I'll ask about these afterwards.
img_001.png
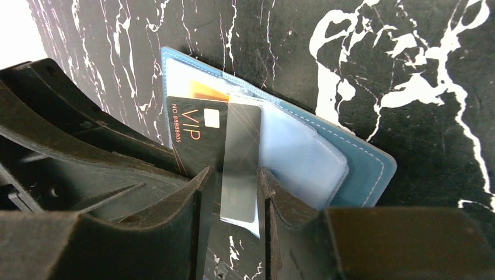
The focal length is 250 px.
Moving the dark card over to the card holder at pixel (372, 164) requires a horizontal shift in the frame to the right.
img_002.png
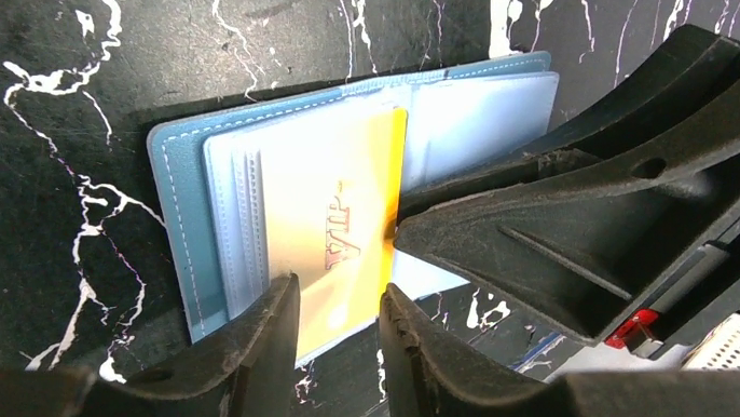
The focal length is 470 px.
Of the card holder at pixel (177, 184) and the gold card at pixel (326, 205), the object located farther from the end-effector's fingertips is the card holder.
